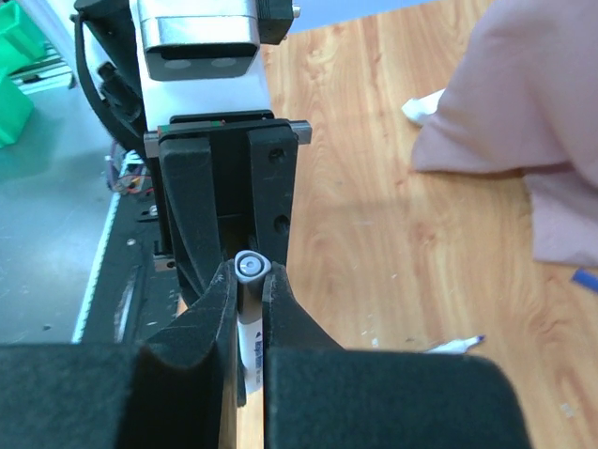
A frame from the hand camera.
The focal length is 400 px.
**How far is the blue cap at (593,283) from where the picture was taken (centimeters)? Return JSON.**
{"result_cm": 36.5}

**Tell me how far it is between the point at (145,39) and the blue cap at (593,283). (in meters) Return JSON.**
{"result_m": 0.400}

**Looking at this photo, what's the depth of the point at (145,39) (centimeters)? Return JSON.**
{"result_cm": 13.7}

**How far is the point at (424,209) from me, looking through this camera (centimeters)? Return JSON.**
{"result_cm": 44.6}

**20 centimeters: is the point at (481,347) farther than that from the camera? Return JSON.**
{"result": true}

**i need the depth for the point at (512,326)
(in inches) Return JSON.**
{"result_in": 14.5}

